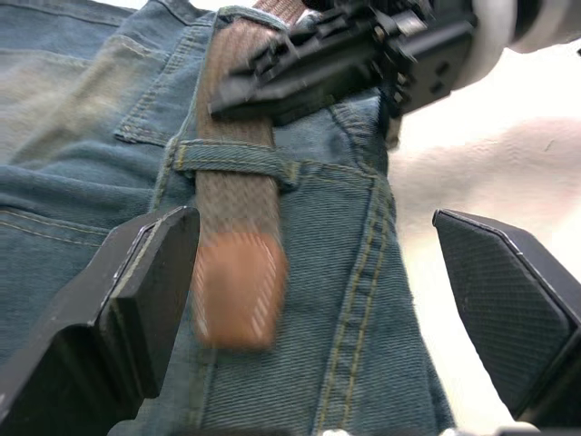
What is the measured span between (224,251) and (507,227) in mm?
103

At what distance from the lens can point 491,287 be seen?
7.6cm

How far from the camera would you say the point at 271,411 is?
13.3cm

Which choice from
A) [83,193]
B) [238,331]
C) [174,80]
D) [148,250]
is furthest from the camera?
[174,80]

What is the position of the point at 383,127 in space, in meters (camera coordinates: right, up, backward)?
(0.050, 0.049, -0.194)

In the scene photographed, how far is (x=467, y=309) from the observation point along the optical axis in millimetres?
85

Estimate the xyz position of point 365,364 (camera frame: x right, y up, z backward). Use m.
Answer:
(0.030, -0.059, -0.143)

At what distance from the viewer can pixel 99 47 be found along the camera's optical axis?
25.7 centimetres

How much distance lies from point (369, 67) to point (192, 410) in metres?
0.15

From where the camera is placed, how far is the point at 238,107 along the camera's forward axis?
0.535 ft

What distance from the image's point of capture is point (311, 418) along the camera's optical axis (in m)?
0.13

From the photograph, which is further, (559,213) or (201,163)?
(559,213)

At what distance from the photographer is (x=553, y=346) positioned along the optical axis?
0.06 m

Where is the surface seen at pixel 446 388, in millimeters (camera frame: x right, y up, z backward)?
(65, -71, -148)

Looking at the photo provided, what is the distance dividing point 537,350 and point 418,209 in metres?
0.16

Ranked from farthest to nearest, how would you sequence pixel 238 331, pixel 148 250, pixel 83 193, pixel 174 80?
pixel 174 80, pixel 83 193, pixel 238 331, pixel 148 250

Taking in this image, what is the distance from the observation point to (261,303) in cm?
14.0

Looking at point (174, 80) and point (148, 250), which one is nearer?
point (148, 250)

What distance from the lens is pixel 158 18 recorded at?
0.27 m

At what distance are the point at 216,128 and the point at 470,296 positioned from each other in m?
0.13

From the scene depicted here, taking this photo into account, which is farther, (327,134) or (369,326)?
(327,134)

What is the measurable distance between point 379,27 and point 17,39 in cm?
27.6

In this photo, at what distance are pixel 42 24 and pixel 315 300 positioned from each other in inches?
11.84
